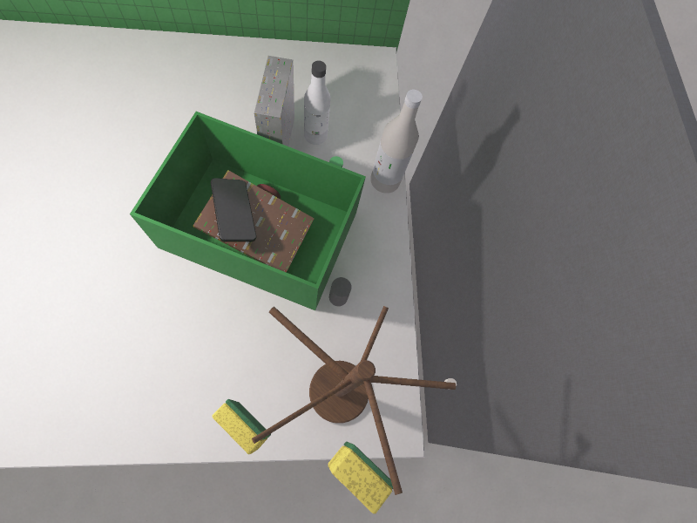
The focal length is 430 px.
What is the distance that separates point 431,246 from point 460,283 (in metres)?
0.331

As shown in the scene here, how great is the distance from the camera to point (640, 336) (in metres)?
0.606

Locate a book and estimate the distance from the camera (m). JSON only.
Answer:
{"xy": [269, 226], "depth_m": 0.939}

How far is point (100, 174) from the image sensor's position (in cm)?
101.6

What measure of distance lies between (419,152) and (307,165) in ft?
4.100

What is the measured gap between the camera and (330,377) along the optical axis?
2.942 feet

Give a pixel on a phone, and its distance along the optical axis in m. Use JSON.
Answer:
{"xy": [233, 210], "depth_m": 0.886}

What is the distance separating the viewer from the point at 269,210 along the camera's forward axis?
0.947 m

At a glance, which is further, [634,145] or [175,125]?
[175,125]

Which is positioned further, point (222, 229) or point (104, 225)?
point (104, 225)

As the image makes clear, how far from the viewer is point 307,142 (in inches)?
43.49

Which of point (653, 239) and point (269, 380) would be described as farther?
point (269, 380)

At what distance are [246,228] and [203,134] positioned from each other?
256 mm

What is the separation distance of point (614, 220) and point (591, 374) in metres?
0.251

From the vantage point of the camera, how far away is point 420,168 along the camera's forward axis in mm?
1801

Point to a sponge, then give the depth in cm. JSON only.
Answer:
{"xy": [240, 424], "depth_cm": 55.3}

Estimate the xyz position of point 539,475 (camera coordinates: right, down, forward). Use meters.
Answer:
(0.711, 0.796, 1.613)

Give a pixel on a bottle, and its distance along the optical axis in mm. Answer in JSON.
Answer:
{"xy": [396, 146], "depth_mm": 899}

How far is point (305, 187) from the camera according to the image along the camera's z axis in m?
1.013

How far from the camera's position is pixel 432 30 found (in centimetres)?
233.5

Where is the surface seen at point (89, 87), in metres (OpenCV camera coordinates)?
(-0.655, -0.439, 1.095)
